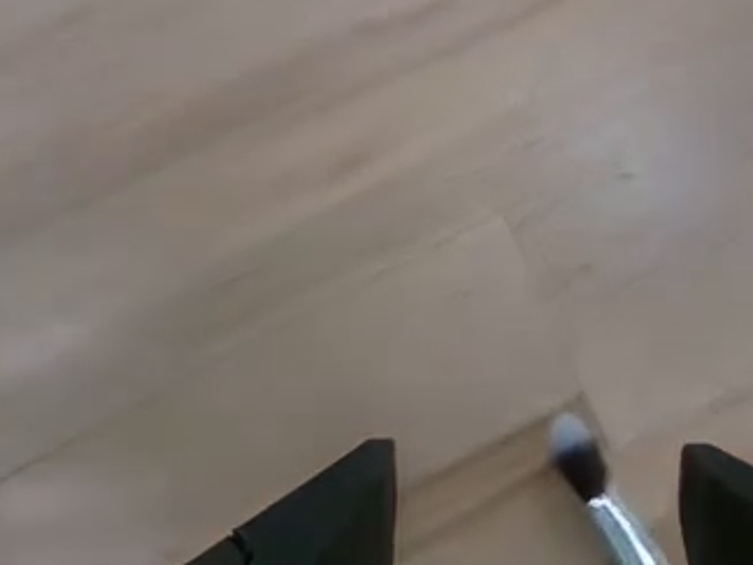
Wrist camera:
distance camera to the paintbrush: 12.3 cm.
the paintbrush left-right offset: 1.7 cm to the right.
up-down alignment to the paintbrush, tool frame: 1.8 cm down.
